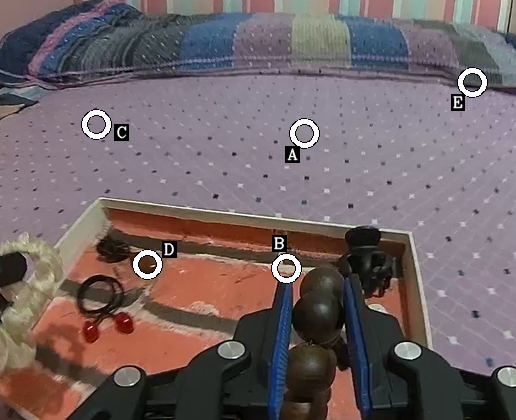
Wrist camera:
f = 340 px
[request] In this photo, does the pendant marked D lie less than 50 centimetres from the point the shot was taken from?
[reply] yep
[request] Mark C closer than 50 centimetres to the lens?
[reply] nope
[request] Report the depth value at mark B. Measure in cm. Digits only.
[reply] 30.8
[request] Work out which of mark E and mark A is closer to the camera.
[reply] mark A
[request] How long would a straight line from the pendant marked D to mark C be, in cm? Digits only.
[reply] 49.1
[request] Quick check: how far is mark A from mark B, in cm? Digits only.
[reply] 30.0
